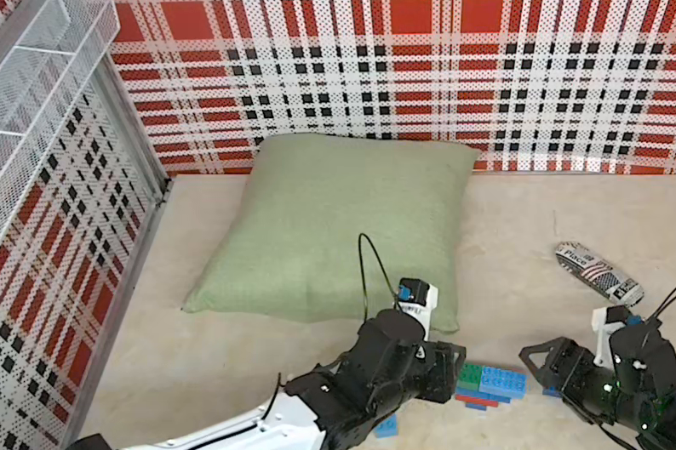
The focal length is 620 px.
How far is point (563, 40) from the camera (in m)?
1.057
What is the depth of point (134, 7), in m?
0.992
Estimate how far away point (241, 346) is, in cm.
100.2
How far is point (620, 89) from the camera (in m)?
1.143
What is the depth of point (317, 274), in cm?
94.5
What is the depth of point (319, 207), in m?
0.999
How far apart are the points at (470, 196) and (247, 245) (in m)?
0.419
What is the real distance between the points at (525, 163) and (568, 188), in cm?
10.1
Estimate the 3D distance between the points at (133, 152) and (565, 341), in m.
0.871
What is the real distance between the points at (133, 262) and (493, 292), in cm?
67.6
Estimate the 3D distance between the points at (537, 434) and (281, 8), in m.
0.771
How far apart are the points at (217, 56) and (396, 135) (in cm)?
35.5
